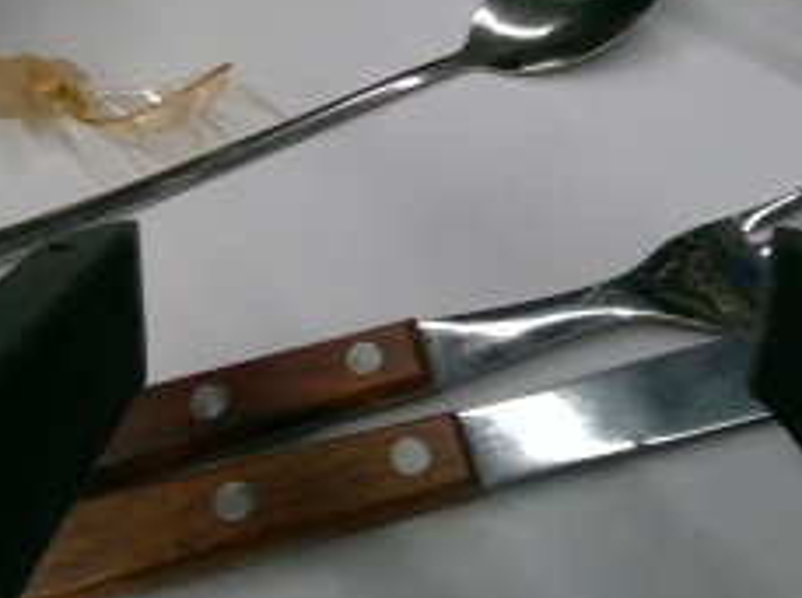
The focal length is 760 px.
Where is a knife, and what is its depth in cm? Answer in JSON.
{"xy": [145, 533], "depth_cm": 11.2}
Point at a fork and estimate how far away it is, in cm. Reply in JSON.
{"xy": [215, 410], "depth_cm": 12.3}
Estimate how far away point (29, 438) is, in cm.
6.7
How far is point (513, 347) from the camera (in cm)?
13.1
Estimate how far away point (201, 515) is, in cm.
11.3
